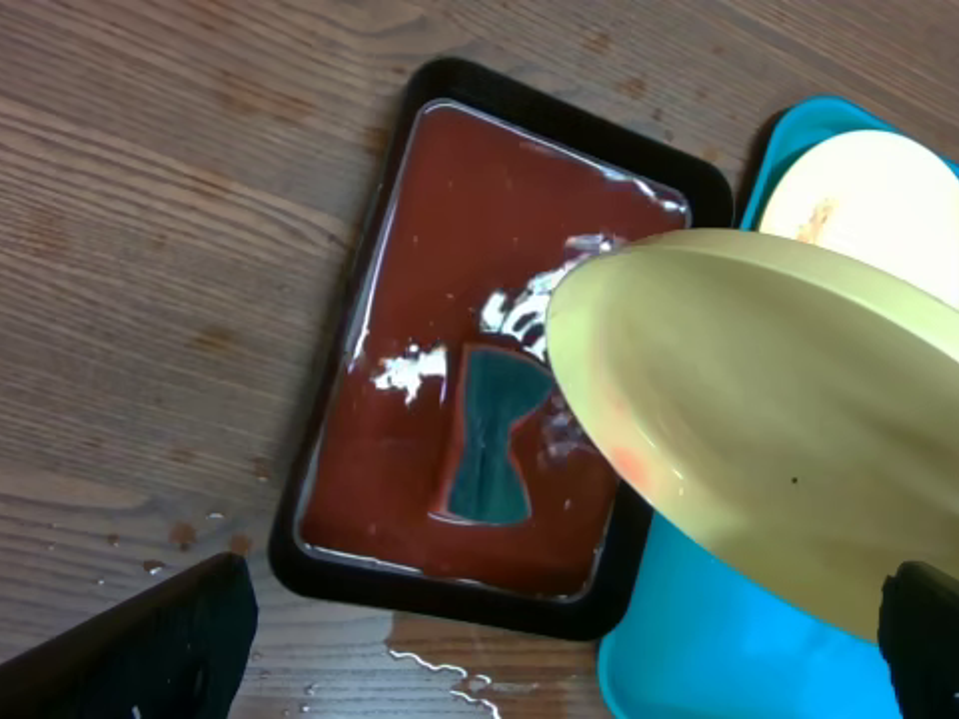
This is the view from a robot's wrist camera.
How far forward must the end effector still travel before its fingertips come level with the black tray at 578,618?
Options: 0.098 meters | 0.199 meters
0.199 meters
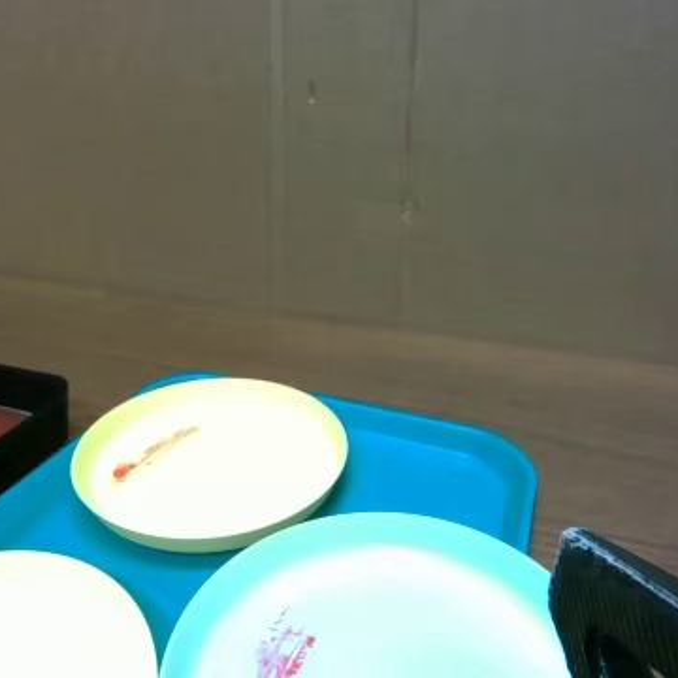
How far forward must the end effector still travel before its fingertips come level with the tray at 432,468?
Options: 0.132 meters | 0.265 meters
0.265 meters
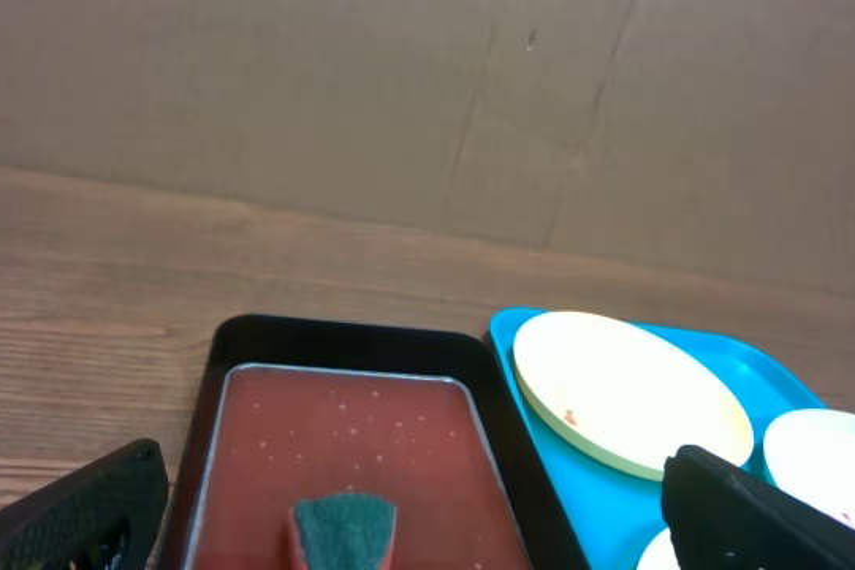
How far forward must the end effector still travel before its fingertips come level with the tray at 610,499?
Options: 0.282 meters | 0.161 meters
0.161 meters
